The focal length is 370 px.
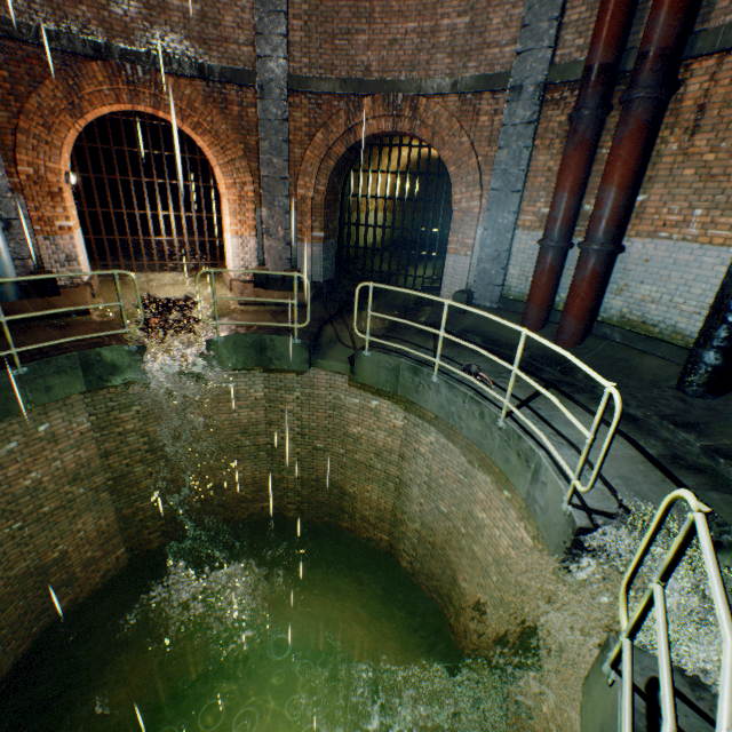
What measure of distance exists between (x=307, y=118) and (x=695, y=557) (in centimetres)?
1016

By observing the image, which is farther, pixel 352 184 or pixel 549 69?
pixel 352 184

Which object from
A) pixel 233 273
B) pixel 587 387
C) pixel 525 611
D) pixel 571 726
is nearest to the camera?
pixel 571 726

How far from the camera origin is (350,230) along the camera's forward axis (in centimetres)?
1242

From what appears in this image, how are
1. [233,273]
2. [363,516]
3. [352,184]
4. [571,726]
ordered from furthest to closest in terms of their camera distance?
[352,184] > [233,273] > [363,516] > [571,726]

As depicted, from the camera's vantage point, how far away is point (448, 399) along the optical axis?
5.79 metres

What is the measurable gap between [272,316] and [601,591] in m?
7.19

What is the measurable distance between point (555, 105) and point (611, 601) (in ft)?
25.9

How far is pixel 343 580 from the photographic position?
32.2 ft

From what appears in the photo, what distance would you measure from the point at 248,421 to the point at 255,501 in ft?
7.64

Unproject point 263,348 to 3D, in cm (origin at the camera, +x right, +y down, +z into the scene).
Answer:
(-201, -35, 717)

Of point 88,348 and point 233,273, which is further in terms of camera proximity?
point 233,273

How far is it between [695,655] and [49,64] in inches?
477

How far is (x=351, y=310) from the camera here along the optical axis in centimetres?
984

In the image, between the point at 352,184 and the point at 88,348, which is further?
the point at 352,184

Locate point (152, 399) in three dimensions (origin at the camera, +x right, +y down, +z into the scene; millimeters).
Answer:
(-4130, 653, 7086)

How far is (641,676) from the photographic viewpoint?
7.25 feet

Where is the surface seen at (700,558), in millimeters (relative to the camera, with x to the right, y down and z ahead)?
(3006, 1732, 3289)

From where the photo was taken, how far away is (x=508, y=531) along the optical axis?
207 inches

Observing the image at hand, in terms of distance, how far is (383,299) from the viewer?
1129cm

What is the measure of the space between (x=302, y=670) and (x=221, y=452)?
801cm

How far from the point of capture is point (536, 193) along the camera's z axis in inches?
291

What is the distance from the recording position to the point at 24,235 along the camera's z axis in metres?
7.25
